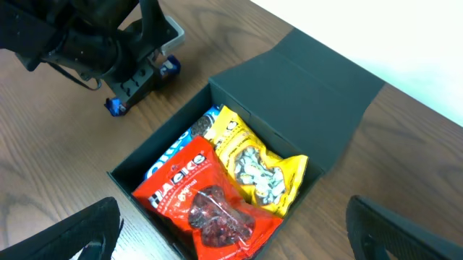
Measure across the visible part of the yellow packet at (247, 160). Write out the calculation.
Real span ≈ 14.3 cm
Endpoints: (205, 134), (296, 191)
Span in pixels = √((296 − 205)² + (191 − 134)²) = 107 px
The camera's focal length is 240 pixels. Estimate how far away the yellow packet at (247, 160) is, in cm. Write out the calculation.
Depth = focal length × real span / span in pixels = 240 × 14.3 / 107 = 32.1 cm
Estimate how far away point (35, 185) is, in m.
0.361
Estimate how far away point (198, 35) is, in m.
0.472
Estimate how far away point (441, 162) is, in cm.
36.0
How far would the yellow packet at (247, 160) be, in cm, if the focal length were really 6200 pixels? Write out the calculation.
Depth = focal length × real span / span in pixels = 6200 × 14.3 / 107 = 828.6 cm
